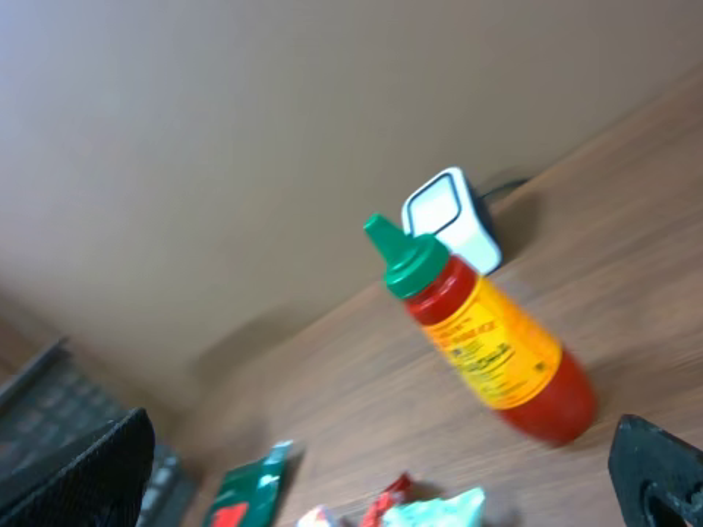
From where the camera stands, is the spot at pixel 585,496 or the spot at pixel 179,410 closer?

spot at pixel 585,496

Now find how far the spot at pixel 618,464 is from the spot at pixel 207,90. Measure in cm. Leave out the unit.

65.1

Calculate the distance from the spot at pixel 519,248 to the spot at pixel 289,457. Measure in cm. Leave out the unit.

34.7

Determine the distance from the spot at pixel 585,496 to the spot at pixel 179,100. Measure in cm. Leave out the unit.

63.9

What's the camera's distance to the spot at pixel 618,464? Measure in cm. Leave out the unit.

8.9

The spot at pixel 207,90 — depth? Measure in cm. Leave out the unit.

63.2

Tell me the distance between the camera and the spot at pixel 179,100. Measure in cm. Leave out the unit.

65.0

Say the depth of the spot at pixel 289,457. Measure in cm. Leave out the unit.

54.6

